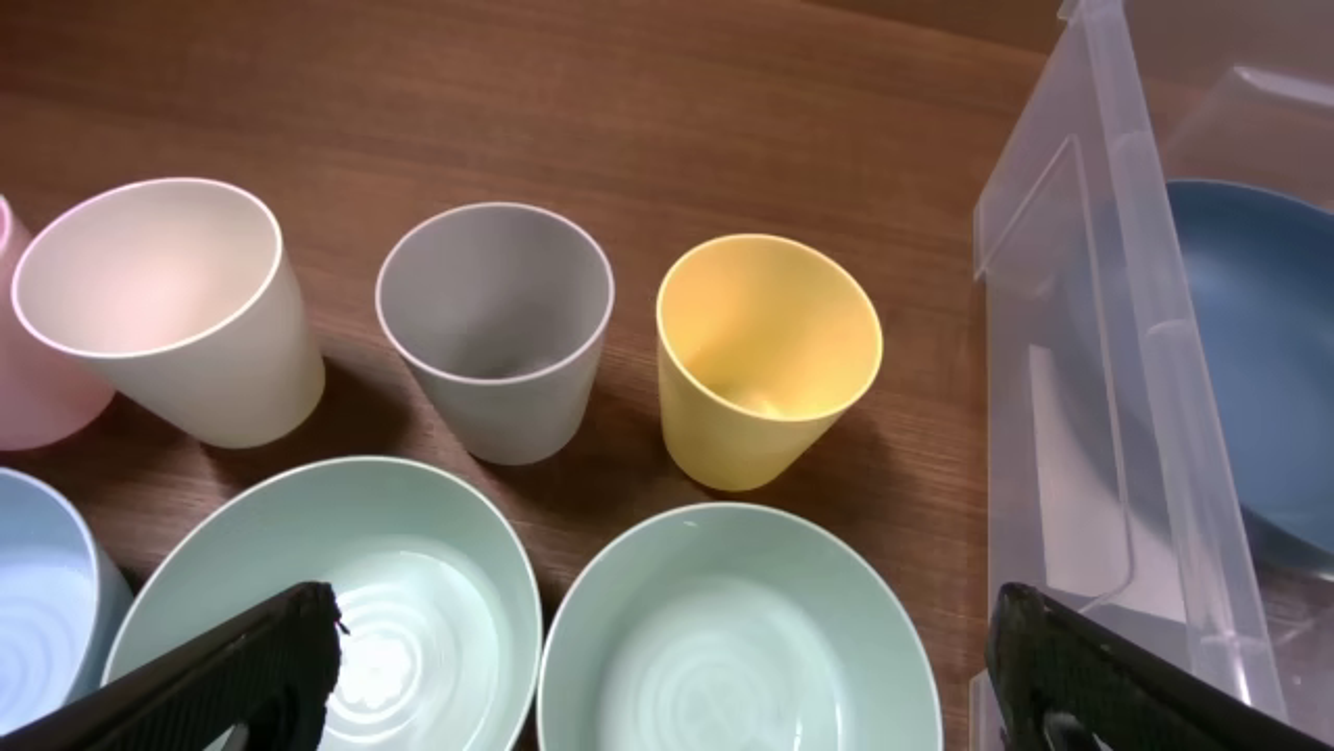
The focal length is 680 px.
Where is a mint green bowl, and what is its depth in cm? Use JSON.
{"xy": [734, 643], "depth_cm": 25.0}
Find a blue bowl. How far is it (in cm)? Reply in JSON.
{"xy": [63, 585], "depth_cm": 23.8}
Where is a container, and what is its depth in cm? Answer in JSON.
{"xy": [1182, 92], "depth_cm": 32.8}
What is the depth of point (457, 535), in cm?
24.3
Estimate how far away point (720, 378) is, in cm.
30.4
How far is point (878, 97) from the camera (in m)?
0.445
